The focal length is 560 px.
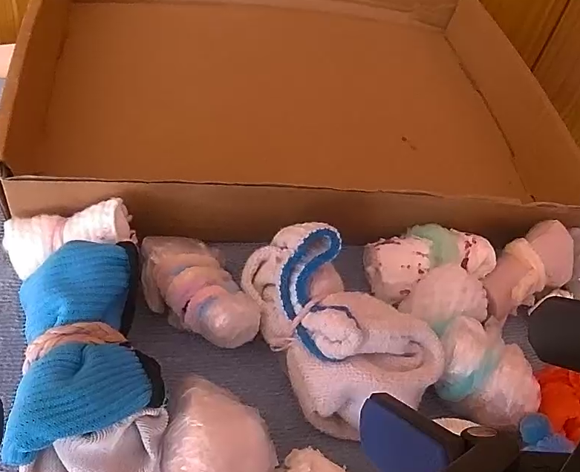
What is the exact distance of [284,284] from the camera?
215mm

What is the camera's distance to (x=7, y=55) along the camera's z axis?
1.052 feet

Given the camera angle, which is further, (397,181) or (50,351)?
(397,181)

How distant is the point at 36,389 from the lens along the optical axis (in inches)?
6.28

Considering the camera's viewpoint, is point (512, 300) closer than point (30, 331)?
No

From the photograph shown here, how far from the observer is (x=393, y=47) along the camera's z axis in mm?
401

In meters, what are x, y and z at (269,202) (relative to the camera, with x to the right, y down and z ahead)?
(-0.009, -0.014, 0.241)

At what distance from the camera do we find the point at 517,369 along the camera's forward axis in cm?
21.3

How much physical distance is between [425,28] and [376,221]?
0.810 ft

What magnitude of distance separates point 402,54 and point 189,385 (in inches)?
12.09

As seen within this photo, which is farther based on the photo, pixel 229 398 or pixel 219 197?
pixel 219 197

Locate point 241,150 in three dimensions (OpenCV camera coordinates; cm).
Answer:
(-2.6, -4.7, 30.1)

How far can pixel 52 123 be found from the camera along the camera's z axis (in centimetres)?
28.6

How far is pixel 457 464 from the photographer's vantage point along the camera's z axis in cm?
8.6

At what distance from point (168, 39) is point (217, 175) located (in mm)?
127

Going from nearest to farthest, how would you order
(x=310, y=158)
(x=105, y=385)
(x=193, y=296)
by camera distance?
(x=105, y=385) → (x=193, y=296) → (x=310, y=158)

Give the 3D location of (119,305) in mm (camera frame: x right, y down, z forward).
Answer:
(-62, 25, 195)

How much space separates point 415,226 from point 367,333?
8.5cm

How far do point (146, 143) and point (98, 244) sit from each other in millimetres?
104

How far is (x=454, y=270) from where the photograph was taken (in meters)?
0.235

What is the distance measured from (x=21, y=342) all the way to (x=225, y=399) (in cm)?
9.5

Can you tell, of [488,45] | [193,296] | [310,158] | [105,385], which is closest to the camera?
[105,385]

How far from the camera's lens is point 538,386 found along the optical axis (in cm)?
21.4
